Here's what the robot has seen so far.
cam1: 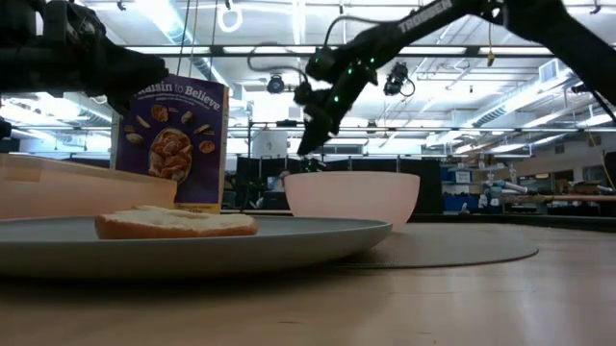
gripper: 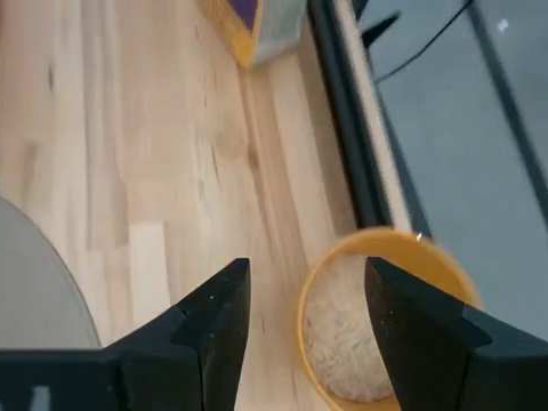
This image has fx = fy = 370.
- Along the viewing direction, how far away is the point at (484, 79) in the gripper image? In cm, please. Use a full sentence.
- From the lens, the point at (484, 79) in the gripper image is about 135.8 centimeters away.
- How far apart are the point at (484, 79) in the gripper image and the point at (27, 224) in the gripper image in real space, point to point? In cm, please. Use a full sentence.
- The point at (484, 79) in the gripper image and the point at (27, 224) in the gripper image are 154.3 centimeters apart.
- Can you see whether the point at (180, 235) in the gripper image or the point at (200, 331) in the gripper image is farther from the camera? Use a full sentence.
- Between the point at (180, 235) in the gripper image and the point at (200, 331) in the gripper image, the more distant from the lens is the point at (180, 235) in the gripper image.
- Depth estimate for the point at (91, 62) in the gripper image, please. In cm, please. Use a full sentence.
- Measured from the camera, the point at (91, 62) in the gripper image is 27.9 centimeters away.
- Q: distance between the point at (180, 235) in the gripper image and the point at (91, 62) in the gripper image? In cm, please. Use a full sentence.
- The segment joining the point at (180, 235) in the gripper image and the point at (91, 62) in the gripper image has a length of 15.2 centimeters.
